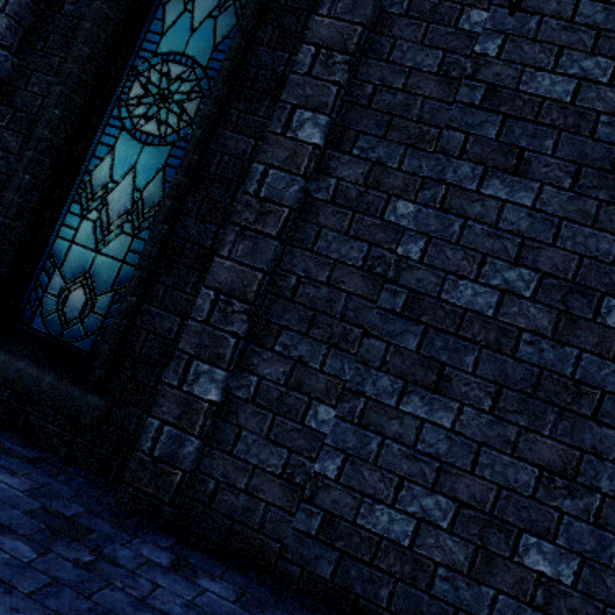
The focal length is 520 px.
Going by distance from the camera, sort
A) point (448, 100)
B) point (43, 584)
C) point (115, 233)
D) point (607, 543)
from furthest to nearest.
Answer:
point (115, 233) > point (448, 100) > point (607, 543) > point (43, 584)

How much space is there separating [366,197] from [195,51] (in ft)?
7.46

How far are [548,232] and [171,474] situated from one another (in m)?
2.99

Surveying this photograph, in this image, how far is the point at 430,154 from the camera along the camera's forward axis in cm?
360

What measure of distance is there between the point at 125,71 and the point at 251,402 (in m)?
3.26

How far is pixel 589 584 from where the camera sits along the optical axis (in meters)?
3.01

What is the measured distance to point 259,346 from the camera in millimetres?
3690

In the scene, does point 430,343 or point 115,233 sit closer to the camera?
point 430,343

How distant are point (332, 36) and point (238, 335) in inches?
89.8

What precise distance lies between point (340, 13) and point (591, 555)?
13.1ft

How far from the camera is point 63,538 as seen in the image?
3.04 m

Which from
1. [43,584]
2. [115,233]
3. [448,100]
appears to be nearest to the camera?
[43,584]

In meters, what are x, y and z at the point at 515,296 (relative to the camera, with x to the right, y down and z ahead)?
(1.37, -0.08, 3.33)

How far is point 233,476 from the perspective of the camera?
360 centimetres

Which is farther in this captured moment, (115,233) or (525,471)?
(115,233)

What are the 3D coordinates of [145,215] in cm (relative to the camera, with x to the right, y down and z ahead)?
(-136, -79, 455)

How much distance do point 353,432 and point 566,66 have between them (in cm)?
287

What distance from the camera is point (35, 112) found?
4.68 m

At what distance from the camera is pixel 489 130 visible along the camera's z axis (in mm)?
3523

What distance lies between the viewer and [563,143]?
339cm

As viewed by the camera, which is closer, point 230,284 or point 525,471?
point 525,471

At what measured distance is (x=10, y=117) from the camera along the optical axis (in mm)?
4727

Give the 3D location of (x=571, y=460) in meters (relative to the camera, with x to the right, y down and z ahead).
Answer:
(1.62, 0.93, 3.12)
